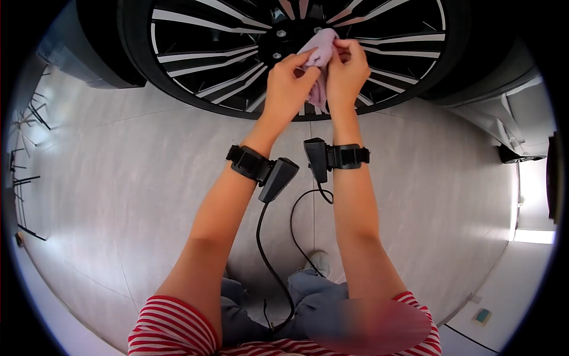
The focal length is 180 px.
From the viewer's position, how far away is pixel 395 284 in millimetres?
182

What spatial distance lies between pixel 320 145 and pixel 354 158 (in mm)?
56

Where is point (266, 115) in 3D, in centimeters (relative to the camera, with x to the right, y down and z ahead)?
(-2.3, -8.4, 23.4)

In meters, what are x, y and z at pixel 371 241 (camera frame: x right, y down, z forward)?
(0.130, 0.093, 0.237)

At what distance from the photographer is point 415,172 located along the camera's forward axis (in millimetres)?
664

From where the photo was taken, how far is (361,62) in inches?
7.99

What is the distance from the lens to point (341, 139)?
0.256 m

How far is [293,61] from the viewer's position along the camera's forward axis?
21.6 cm

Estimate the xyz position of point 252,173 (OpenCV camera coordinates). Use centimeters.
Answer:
(-4.3, -0.7, 24.4)

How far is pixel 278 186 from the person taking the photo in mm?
259

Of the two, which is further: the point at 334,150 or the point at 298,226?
the point at 298,226

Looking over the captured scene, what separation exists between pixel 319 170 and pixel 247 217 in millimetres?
349

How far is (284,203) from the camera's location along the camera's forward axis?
57.7 cm

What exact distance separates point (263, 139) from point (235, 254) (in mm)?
451

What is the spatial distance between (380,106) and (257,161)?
39.4 centimetres

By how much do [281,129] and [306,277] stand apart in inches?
14.92

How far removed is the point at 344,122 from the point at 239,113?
31.6 cm

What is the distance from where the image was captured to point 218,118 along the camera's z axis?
0.557 metres

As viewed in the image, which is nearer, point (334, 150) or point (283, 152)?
point (334, 150)

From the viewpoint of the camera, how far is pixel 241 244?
1.798 ft

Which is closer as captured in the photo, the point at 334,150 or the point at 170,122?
the point at 334,150
